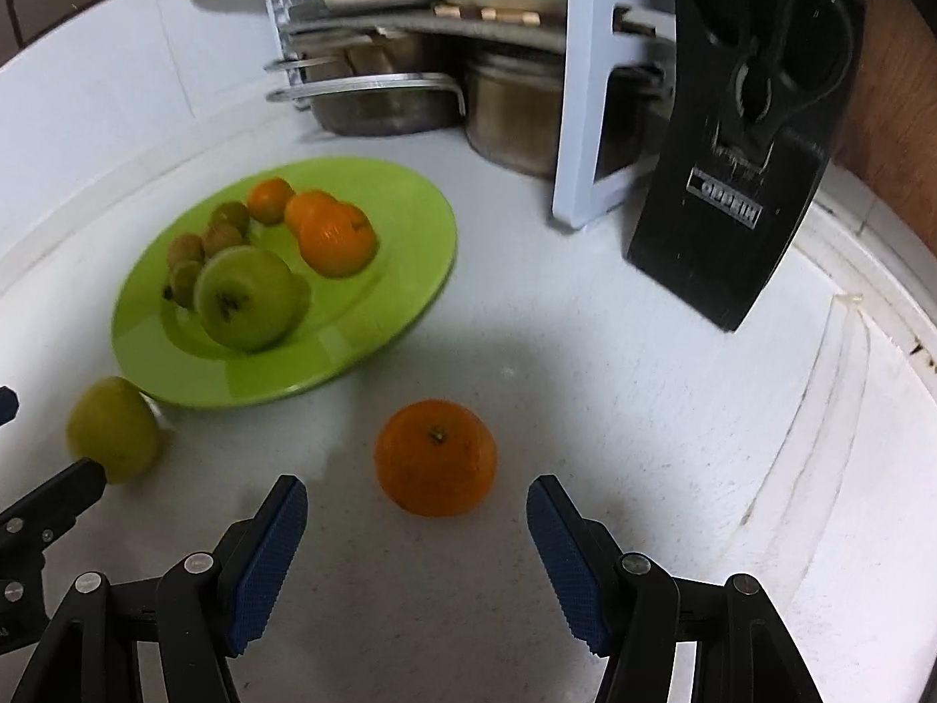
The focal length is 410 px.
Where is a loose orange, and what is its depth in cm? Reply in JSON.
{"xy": [435, 456], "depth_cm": 12.8}
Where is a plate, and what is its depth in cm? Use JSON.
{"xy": [412, 245], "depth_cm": 22.1}
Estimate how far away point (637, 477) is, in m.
0.15
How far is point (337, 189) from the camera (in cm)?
27.6
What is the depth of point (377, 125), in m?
0.34
